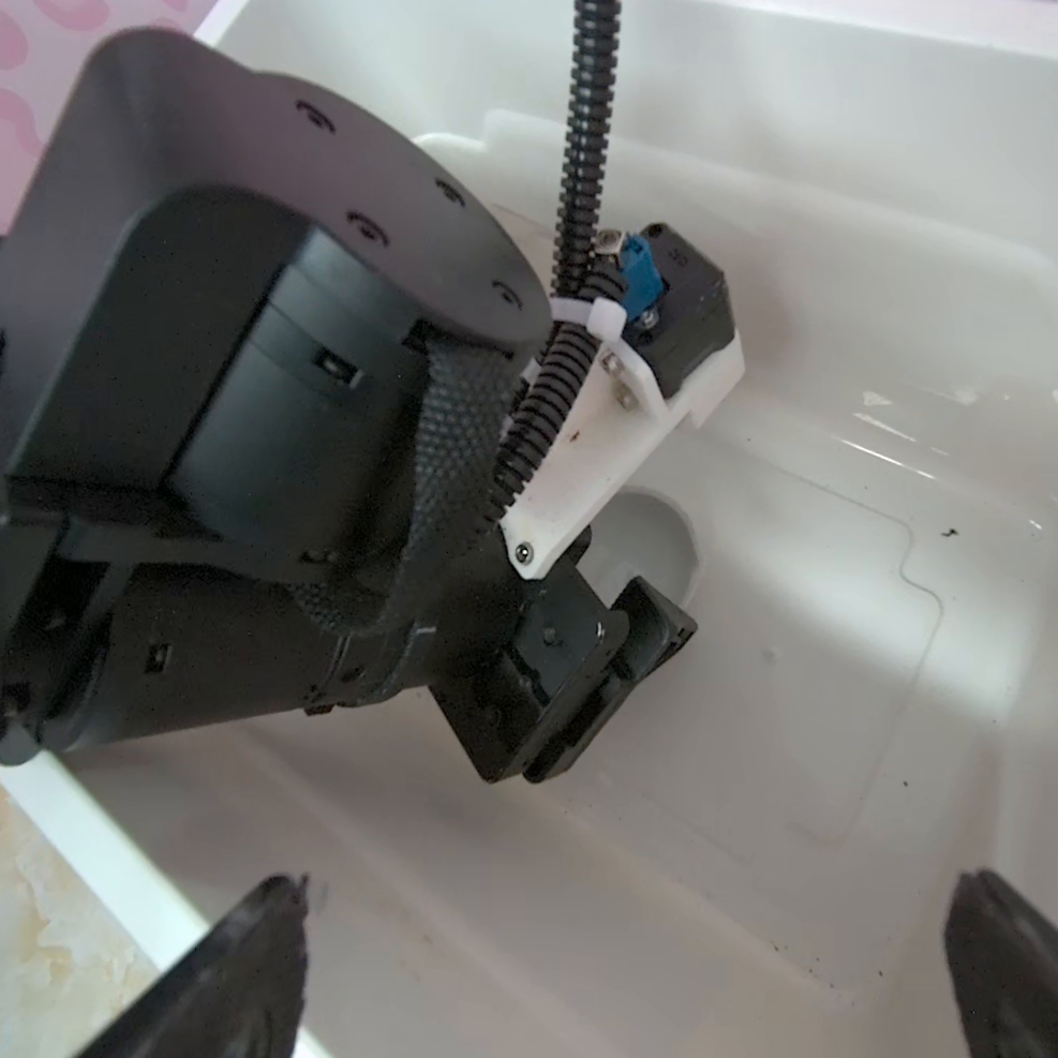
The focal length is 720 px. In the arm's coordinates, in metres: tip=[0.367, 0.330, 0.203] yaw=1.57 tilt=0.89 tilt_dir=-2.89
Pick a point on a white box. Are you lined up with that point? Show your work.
White box: at (936, 26)
Where the gripper would land, going straight down: (765, 848)
Gap right in the image ≈ 0.065 m
Gap up in the image ≈ 0.156 m
Image right, in the arm's axes = (cos(yaw), sin(yaw)) = (cos(1.57), sin(1.57)) = (0.001, 1.000)
Image up, in the arm's axes = (-sin(yaw), cos(yaw)) = (-1.000, 0.001)
Move = gap right × image right + gap up × image up = 0.065 × (0.001, 1.000) + 0.156 × (-1.000, 0.001) = (-0.156, 0.065) m
Target = tip + move = (0.367, 0.330) + (-0.156, 0.065) = (0.211, 0.395) m
Length of the move = √((-0.156)² + 0.065²) = 0.169 m
Lined up (within 0.02 m)? 0.169 ≥ 0.02, so no
